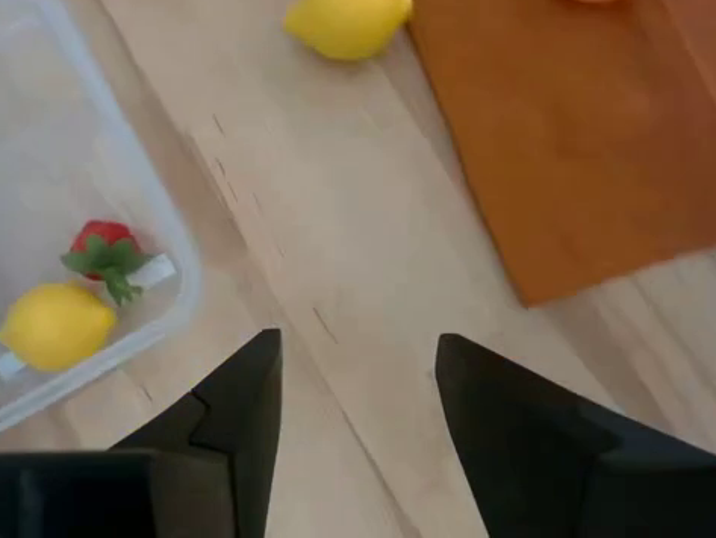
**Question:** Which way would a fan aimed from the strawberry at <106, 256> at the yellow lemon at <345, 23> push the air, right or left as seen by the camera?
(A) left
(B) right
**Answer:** (B) right

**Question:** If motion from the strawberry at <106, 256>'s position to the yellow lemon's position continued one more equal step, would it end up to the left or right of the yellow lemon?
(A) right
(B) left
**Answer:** (A) right

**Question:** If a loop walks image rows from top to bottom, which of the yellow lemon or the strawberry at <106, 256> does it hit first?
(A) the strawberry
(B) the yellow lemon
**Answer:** (B) the yellow lemon

